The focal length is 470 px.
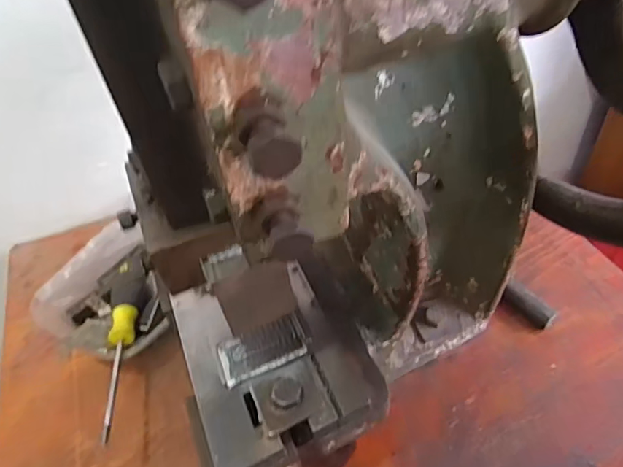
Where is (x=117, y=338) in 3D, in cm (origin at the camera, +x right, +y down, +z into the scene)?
(-16.6, 9.0, 44.2)

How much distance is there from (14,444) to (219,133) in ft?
1.314

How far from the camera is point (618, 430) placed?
0.372 m

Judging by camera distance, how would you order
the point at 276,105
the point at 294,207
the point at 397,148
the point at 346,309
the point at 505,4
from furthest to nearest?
the point at 346,309
the point at 397,148
the point at 505,4
the point at 294,207
the point at 276,105

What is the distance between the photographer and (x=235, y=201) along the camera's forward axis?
19.2cm

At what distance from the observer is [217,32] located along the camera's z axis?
0.477 feet

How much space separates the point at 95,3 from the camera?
181 mm

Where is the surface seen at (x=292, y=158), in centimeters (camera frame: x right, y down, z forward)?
(-0.5, -2.5, 15.6)

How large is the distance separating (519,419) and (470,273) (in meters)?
0.130

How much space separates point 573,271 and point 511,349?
0.401 ft

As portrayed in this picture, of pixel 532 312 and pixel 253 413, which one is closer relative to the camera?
pixel 253 413

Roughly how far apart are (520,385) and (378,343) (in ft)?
0.480

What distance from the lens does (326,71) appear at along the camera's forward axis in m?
0.167

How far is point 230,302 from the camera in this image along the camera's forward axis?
27.3 cm

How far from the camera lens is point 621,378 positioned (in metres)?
0.400

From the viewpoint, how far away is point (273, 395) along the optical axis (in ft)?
1.045

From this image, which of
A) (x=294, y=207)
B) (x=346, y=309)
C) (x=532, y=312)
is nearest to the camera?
(x=294, y=207)

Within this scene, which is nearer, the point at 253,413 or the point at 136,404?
the point at 253,413

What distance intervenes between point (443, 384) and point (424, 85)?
26.6 centimetres

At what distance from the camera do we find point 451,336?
1.387 feet

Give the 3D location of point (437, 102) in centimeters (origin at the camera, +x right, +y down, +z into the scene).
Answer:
(8.7, -8.9, 30.6)

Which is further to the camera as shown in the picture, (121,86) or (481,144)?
(481,144)

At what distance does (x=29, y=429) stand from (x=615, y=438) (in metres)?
0.495
